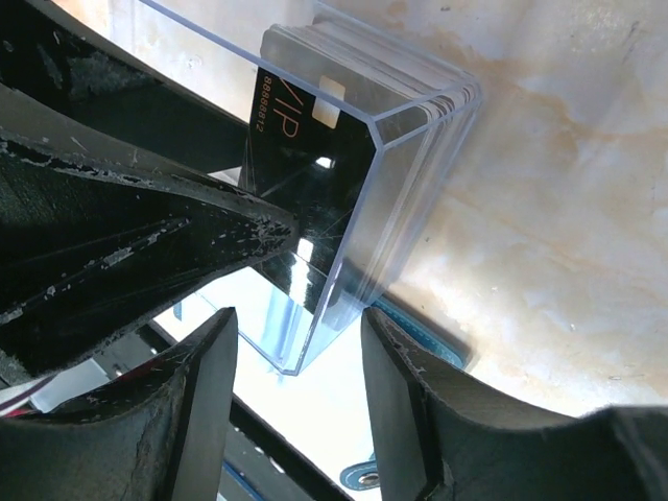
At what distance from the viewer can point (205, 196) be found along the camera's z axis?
4.31 inches

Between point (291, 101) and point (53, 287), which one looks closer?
point (53, 287)

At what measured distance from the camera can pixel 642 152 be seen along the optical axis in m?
0.121

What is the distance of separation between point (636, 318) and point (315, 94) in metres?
0.115

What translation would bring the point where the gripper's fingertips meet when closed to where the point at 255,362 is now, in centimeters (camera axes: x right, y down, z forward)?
(-3.9, 5.0, 13.8)

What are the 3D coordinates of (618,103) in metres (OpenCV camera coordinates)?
(0.073, -0.038, 0.119)

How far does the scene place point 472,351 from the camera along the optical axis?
0.592ft

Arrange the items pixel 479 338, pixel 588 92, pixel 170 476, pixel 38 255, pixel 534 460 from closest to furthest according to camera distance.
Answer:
pixel 534 460
pixel 170 476
pixel 38 255
pixel 588 92
pixel 479 338

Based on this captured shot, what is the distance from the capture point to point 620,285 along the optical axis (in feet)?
0.451

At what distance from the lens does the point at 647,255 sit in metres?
0.130

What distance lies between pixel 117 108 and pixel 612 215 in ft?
0.485

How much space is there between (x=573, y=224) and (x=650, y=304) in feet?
0.103

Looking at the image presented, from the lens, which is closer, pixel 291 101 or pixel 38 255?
pixel 38 255

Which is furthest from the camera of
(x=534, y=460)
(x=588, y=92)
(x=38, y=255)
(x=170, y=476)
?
(x=588, y=92)

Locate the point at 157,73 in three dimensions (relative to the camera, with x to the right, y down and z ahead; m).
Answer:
(-0.055, -0.054, 0.136)

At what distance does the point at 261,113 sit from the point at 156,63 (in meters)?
0.124

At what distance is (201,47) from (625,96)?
163 millimetres

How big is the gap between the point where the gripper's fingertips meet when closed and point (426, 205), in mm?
57

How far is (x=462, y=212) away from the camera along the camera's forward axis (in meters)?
0.158

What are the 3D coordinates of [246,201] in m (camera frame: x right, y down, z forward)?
(-0.023, -0.013, 0.119)

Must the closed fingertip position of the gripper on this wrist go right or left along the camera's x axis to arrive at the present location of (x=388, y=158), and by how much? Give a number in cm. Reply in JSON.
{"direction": "right", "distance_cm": 2.5}

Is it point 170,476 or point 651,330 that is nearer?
point 170,476

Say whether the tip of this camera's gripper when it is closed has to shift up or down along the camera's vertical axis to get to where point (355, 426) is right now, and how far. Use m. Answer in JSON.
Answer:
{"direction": "down", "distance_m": 0.076}

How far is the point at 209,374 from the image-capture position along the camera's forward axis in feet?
0.330

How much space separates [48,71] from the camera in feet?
0.391

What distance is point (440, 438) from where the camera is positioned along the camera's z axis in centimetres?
6.4

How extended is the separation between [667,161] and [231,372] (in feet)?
0.421
